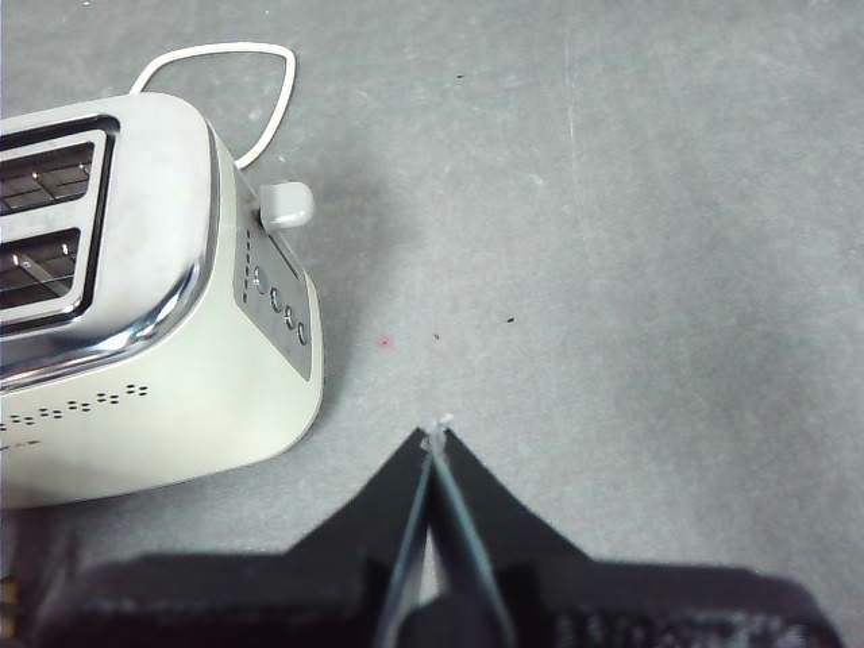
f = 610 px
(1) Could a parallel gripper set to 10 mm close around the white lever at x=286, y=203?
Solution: No.
